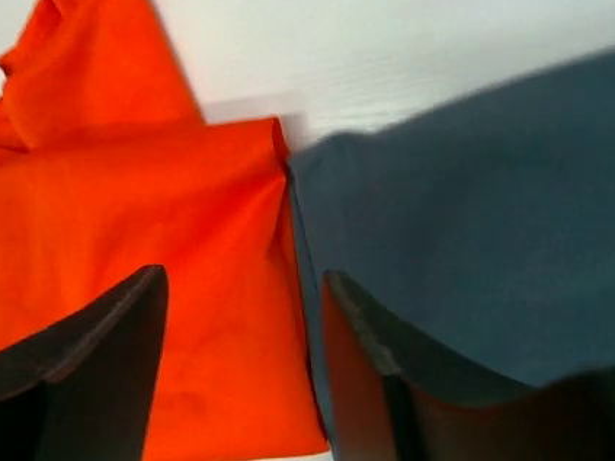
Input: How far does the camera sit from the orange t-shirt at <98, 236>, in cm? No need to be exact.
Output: 25 cm.
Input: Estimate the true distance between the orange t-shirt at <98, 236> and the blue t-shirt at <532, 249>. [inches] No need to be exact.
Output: 7 in.
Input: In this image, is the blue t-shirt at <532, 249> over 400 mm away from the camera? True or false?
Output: False.
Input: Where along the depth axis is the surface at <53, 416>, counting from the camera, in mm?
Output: 72 mm.
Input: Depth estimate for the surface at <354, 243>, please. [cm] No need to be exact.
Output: 24 cm.
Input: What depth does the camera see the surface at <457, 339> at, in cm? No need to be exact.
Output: 24 cm.
